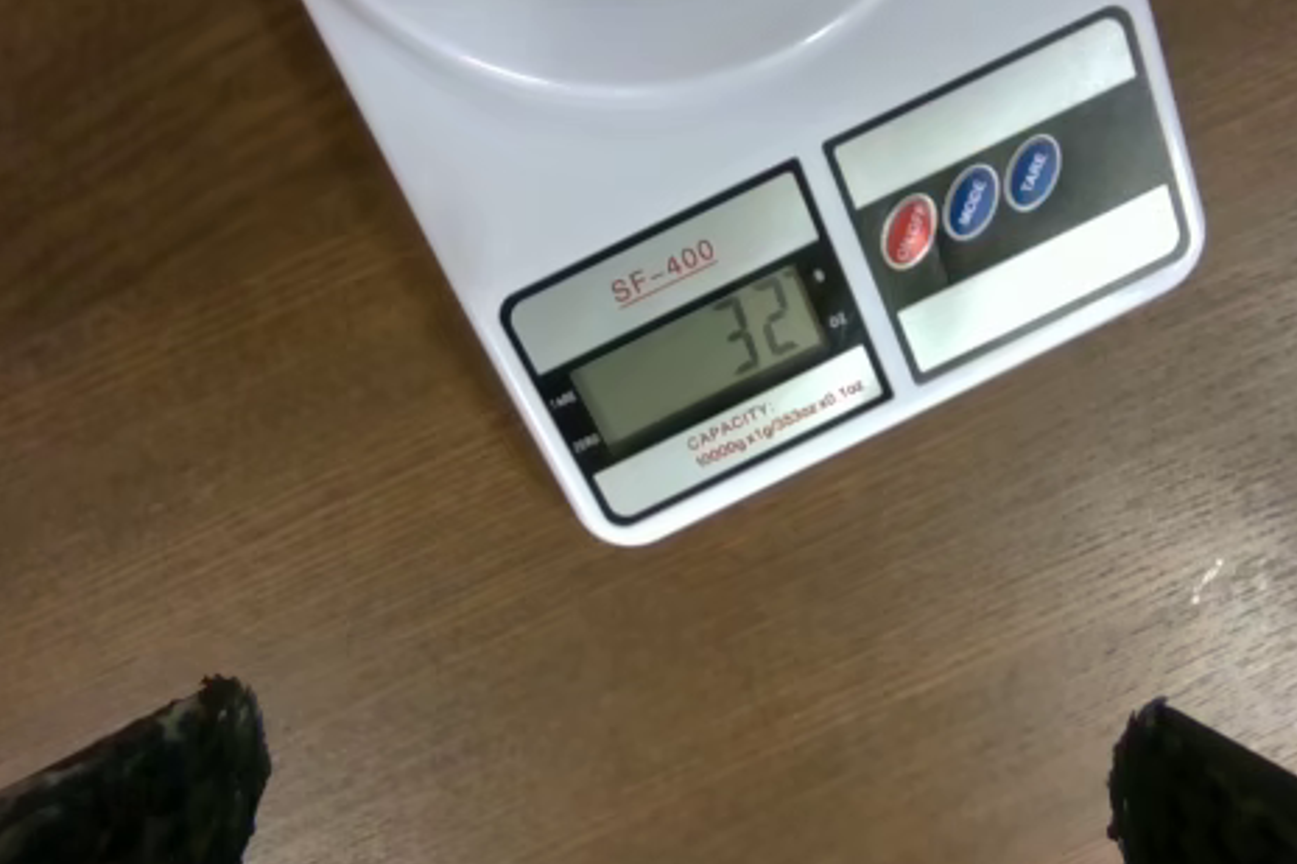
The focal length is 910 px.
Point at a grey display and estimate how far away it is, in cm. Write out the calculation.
Location: (750, 331)
Opposite edges: (589, 409), (809, 305)
Apparent size = sqrt((809 - 589)^2 + (409 - 305)^2) = 243 px
True size ≈ 5.1 cm
Depth = focal length * true size / apparent size = 910 * 5.1 / 243 = 19.1 cm
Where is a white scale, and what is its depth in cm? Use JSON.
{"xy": [795, 174], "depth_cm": 18.3}
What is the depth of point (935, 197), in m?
0.188
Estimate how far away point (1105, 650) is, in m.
0.230
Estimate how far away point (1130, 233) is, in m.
0.195
